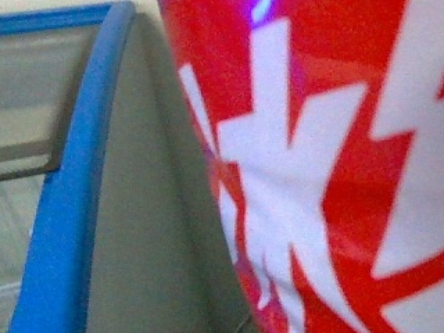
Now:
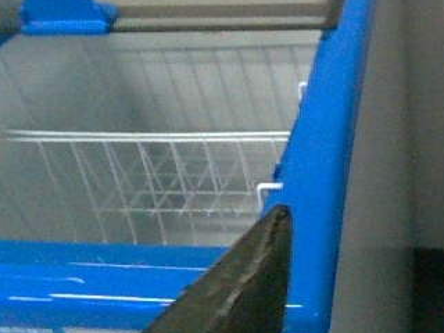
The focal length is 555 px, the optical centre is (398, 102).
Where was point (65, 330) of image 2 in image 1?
out of view
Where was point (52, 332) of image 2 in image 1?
out of view
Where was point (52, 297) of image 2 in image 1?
out of view
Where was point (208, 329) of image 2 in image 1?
on the gripper
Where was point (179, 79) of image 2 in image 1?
out of view
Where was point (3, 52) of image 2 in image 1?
out of view
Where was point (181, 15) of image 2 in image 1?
out of view
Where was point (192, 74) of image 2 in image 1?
out of view
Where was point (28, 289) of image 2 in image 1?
out of view
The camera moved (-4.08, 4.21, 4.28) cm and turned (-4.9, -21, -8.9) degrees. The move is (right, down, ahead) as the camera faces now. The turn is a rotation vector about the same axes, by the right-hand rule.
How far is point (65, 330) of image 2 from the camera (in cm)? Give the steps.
Same point in image 1: out of view, so can't triangulate
Estimated depth ≈ 31.4 cm
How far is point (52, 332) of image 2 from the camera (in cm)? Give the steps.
Same point in image 1: out of view, so can't triangulate
Estimated depth ≈ 31.6 cm
